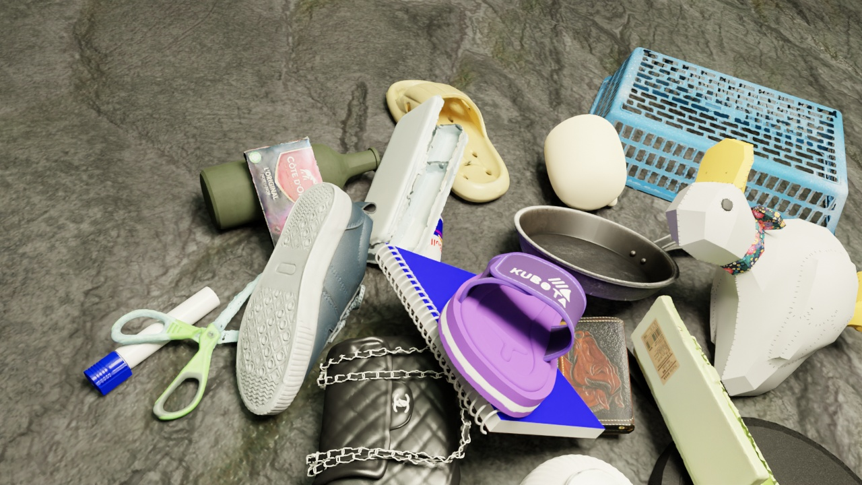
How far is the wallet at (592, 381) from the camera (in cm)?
62.2
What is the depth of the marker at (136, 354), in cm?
59.2
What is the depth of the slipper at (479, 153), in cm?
83.6
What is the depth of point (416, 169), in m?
0.688
